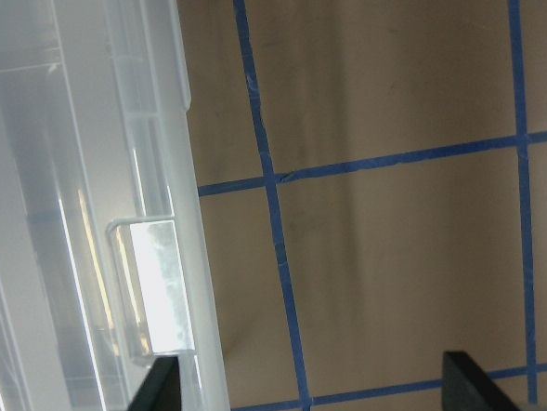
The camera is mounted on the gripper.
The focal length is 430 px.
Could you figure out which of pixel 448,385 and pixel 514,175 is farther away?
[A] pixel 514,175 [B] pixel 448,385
[A]

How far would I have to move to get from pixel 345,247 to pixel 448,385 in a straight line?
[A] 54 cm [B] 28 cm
[B]

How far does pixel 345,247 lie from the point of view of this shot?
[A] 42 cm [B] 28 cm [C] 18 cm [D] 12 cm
[A]

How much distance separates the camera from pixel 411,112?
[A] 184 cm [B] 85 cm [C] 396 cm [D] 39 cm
[D]

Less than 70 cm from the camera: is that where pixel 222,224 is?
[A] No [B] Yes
[B]

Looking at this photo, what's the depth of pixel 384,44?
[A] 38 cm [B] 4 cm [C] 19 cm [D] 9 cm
[A]

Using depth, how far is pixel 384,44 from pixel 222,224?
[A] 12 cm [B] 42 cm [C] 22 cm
[C]

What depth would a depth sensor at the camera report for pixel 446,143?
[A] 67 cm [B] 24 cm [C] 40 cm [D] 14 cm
[C]

